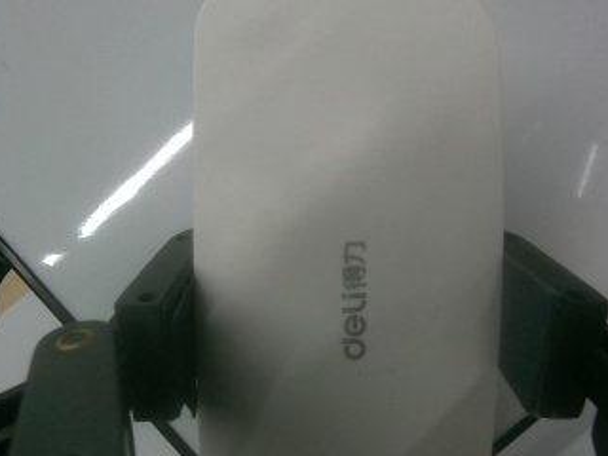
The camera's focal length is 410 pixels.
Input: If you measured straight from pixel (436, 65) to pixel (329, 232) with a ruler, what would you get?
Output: Best guess: 3.9 centimetres.
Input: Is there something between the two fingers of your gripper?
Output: Yes, there is.
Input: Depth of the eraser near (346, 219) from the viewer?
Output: I'd estimate 7.9 centimetres.
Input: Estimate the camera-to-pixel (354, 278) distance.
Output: About 7.9 centimetres from the camera.
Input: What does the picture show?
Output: A white, rounded rectangular object marked "deli 得力" sits between two dark gripper fingers, in front of a shiny pale surface with bright reflections.
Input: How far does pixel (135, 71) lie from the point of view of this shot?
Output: About 9.9 centimetres.
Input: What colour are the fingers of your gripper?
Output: Black or dark grey.
